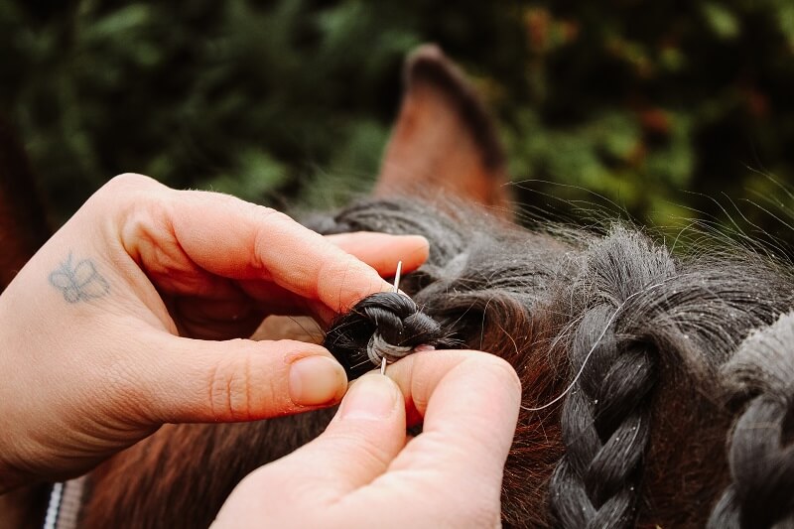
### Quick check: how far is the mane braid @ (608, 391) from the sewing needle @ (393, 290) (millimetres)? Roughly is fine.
85

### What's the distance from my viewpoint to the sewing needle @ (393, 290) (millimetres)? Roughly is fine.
392

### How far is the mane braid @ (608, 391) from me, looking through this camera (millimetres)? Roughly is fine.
354

